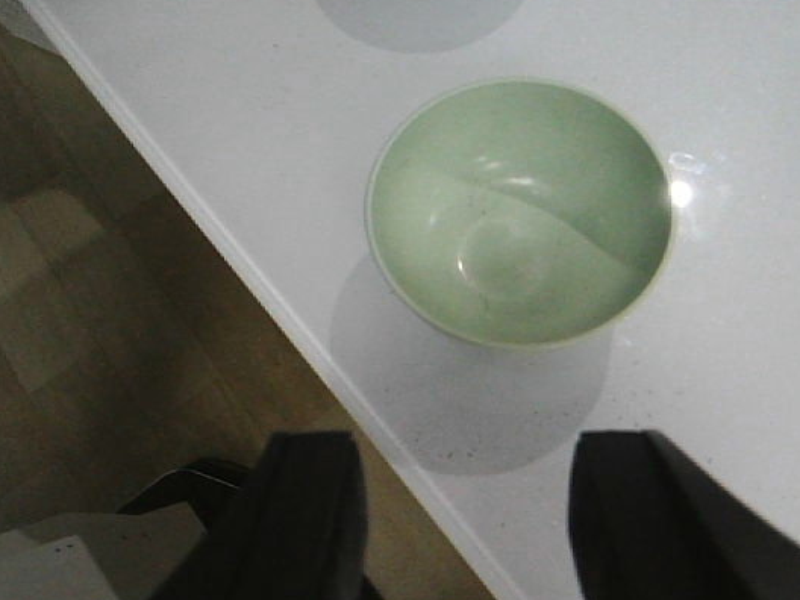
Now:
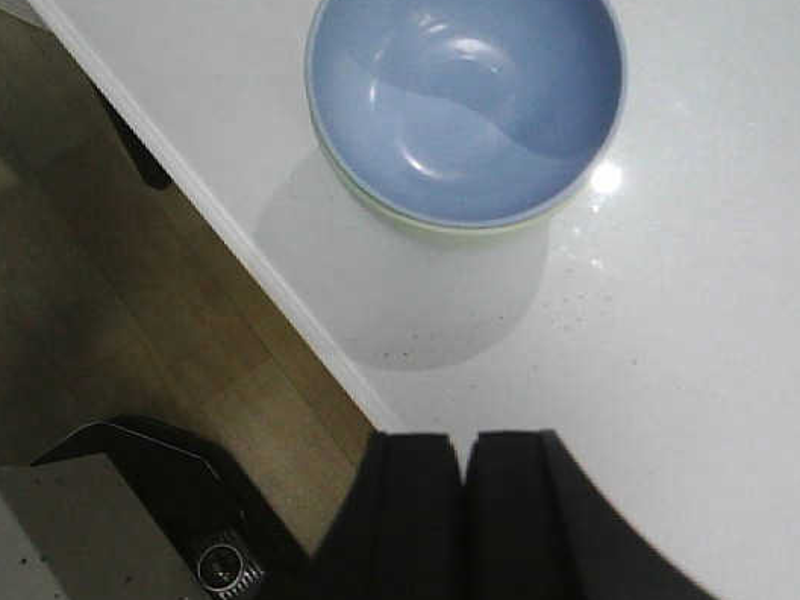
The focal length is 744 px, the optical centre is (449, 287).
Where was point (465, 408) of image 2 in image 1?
[534, 514]
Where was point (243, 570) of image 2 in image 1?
out of view
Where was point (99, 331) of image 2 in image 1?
[180, 375]
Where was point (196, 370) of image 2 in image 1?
[271, 413]
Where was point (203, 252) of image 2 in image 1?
hidden
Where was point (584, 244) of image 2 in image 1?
[650, 336]
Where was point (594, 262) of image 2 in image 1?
[661, 355]
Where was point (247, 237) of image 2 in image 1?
[313, 336]
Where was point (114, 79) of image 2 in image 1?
[187, 183]
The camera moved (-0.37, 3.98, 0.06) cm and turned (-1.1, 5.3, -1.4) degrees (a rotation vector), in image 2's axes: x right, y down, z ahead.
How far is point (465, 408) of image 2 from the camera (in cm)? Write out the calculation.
In image 1: (534, 514)
Lens distortion: small
Without the rotation = (534, 514) rotated by (1.1, -5.3, 1.4) degrees = (459, 498)
Disparity in y = 498 - 408 = 90 px
Pixels from centre = 498 - 287 = 211 px
Depth = (focal length * move down - pixels from centre * move ahead) / disparity = (744 * 3.98 - 211 * 0.06) / 90 = (2961.12 - 12.66) / 90 = 2948.46 / 90 = 32.8 cm
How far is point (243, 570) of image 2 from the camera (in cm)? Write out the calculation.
In image 1: out of view, so can't triangulate
Depth by eye: about 93.4 cm
